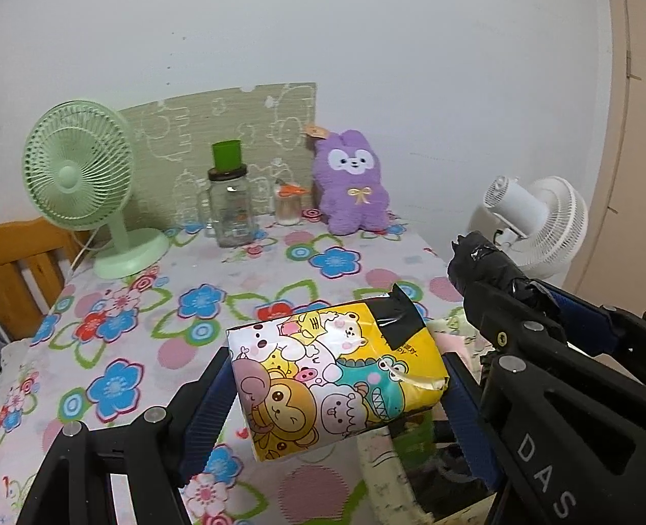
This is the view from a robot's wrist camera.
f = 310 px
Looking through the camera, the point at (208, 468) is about 22.4 centimetres away.
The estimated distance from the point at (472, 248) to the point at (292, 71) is 58.4 centimetres.
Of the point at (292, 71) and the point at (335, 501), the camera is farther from the point at (292, 71).
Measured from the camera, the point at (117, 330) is 37.6 centimetres away.
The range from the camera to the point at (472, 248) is 13.0 centimetres.
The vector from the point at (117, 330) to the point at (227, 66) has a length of 51.6 centimetres.
